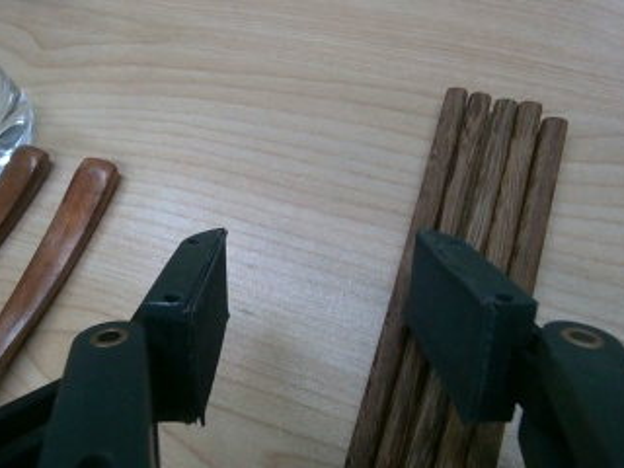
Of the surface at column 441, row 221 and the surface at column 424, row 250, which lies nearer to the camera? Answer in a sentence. In this photo, of the surface at column 441, row 221 and the surface at column 424, row 250, the one closer to the camera is the surface at column 424, row 250.
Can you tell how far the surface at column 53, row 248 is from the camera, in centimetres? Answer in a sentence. The camera sees the surface at column 53, row 248 at a depth of 13.9 cm.
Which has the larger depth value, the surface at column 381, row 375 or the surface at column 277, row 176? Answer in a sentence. Of the two, the surface at column 381, row 375 and the surface at column 277, row 176, the farther is the surface at column 277, row 176.
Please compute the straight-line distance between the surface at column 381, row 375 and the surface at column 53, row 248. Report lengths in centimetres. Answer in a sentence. The distance separating the surface at column 381, row 375 and the surface at column 53, row 248 is roughly 11.4 cm.
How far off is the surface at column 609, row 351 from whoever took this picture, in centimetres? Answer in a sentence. The estimated depth of the surface at column 609, row 351 from the camera is 6.5 cm.
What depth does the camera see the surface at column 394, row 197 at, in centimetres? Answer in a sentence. The surface at column 394, row 197 lies at roughly 13.8 cm from the camera.
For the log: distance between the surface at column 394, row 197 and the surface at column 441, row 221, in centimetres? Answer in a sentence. Between the surface at column 394, row 197 and the surface at column 441, row 221, the distance is 1.8 cm.
